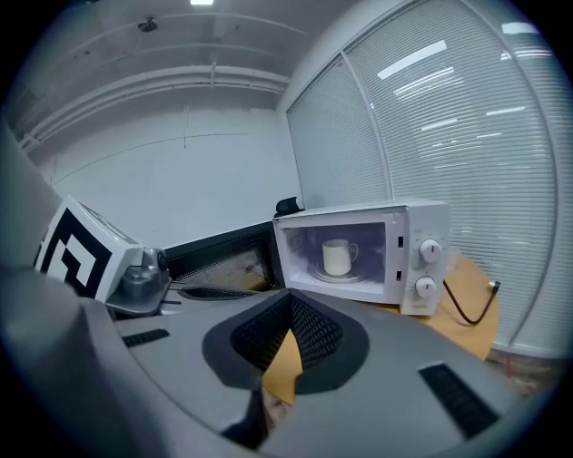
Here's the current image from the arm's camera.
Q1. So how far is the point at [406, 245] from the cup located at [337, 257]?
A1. approximately 0.199 meters

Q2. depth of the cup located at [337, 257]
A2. approximately 0.395 meters

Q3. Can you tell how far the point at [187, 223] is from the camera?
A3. approximately 1.468 meters

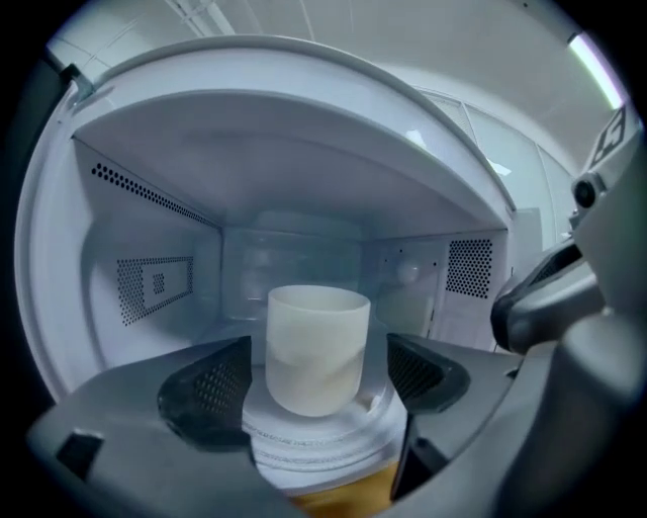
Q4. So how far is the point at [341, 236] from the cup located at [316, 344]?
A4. approximately 0.241 meters

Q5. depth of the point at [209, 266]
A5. approximately 0.229 meters

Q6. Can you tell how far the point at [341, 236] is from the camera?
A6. approximately 0.303 meters

